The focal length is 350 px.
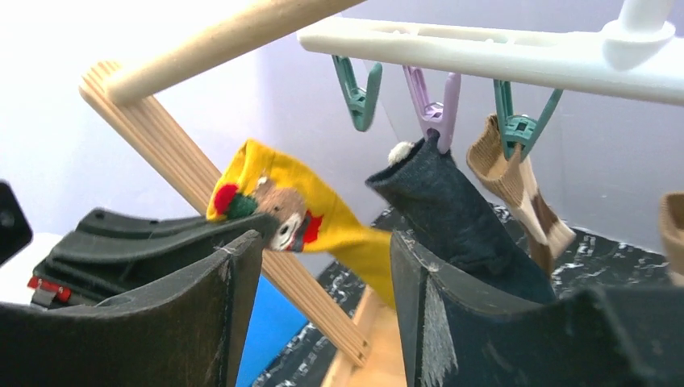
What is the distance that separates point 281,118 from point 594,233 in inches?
24.68

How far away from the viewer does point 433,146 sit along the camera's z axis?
231mm

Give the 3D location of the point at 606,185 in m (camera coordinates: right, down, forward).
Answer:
(0.411, -0.018, 0.538)

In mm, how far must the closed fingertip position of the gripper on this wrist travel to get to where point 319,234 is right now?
91

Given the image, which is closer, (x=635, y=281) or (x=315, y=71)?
(x=635, y=281)

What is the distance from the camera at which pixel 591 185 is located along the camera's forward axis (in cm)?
56.0

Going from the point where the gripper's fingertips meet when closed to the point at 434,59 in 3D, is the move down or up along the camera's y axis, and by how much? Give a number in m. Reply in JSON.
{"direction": "up", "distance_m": 0.094}

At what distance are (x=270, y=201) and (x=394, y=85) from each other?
62.4 cm

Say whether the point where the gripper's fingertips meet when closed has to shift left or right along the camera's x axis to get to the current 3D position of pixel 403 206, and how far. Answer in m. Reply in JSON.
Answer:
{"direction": "right", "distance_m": 0.051}

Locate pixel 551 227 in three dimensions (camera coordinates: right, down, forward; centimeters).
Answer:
(15.0, 2.2, 24.9)

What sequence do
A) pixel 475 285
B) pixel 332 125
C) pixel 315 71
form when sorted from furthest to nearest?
pixel 332 125 > pixel 315 71 > pixel 475 285

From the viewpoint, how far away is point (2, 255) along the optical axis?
0.192 metres

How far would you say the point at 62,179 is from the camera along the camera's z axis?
55.9cm

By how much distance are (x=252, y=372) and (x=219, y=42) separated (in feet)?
2.206

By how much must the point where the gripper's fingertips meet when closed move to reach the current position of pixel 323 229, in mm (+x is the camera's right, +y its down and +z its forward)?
(-5, 5, 92)

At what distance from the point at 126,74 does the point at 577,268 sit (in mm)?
678

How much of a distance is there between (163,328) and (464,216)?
215mm

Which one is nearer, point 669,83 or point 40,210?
point 669,83

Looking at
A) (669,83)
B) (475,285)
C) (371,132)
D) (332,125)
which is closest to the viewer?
(475,285)

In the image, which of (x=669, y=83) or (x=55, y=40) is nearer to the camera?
(x=669, y=83)

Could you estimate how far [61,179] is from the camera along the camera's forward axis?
558 mm

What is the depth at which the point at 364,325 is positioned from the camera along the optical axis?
25.16 inches

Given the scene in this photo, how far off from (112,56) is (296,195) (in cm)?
51.4

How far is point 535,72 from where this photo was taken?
167 millimetres

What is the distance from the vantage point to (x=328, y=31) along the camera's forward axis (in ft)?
0.734

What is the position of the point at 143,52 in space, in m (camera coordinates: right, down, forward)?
(-0.327, -0.238, 0.570)

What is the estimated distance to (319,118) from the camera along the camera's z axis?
0.773 metres
